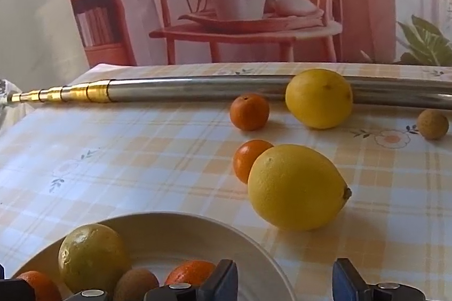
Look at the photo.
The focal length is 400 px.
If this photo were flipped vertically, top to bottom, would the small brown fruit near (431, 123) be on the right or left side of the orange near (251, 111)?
right
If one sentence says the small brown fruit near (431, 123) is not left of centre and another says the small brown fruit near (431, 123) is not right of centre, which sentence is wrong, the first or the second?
the second
